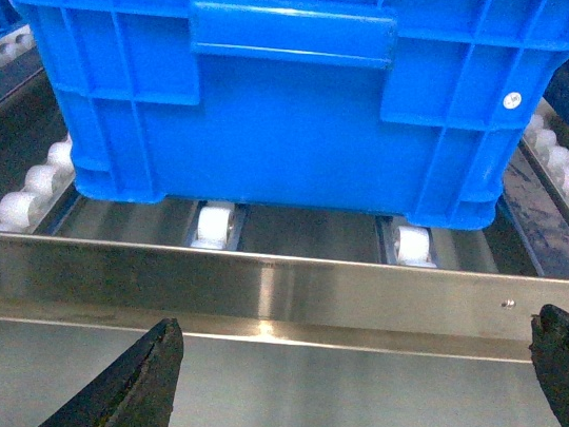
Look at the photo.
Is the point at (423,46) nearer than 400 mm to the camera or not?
Yes
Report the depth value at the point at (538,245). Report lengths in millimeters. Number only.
311
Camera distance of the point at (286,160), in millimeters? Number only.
275
